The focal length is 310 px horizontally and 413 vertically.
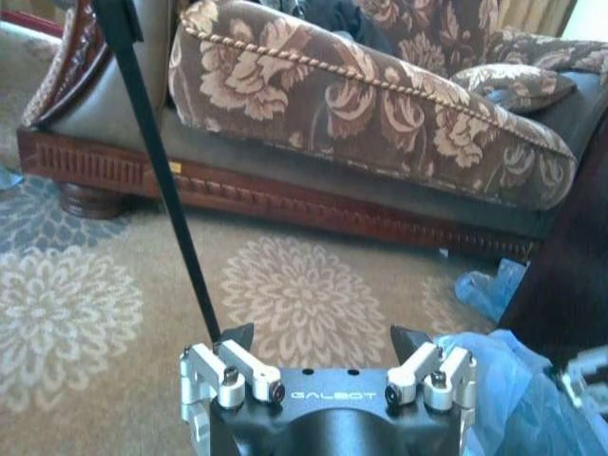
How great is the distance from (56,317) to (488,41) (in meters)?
1.857

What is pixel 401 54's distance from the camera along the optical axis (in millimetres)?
1358

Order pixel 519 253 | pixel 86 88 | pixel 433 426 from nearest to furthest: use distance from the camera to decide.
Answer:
pixel 433 426
pixel 86 88
pixel 519 253

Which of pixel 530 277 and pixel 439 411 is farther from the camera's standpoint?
pixel 530 277

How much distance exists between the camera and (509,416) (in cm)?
37.7

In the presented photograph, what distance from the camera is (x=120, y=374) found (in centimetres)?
52.8

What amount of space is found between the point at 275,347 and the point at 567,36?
294.1 centimetres

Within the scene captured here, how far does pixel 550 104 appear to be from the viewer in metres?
1.149

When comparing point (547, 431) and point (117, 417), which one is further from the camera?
point (117, 417)

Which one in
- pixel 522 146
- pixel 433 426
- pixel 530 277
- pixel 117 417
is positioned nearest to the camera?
pixel 433 426

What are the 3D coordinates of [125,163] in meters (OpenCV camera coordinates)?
(-0.434, -0.119, 0.733)

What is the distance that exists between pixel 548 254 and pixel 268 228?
0.741 metres

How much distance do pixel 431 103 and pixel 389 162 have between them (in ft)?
0.544

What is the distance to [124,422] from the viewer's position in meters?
0.479

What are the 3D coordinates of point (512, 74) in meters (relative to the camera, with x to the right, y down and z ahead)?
(0.763, -0.437, 1.148)

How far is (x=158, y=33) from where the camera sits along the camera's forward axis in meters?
0.660

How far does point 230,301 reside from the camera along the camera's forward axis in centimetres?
72.8

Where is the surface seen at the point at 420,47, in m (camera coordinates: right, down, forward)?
(0.506, -0.619, 1.392)

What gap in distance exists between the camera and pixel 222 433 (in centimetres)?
12.7

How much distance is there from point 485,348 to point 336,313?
451mm

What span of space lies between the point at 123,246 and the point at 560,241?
1024mm

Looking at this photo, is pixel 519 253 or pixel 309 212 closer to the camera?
pixel 309 212

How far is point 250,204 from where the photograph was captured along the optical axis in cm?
85.3
